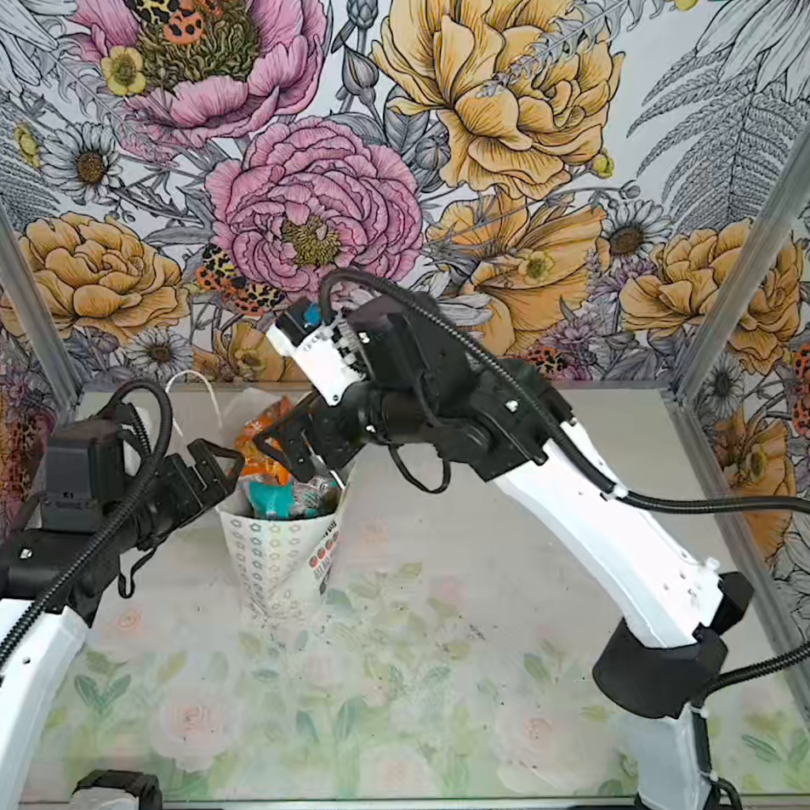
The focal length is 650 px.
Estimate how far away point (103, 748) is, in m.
0.83
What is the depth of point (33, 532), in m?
0.54
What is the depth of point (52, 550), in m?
0.49
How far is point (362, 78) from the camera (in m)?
0.86
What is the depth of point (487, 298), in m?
1.12
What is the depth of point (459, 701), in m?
0.86
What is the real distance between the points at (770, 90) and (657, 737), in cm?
85.0
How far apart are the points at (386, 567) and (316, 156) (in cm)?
61.7
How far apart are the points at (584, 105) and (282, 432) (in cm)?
67.7
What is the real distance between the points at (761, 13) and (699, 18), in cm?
7.4
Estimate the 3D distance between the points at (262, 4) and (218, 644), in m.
0.84
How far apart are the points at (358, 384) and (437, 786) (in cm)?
53.3
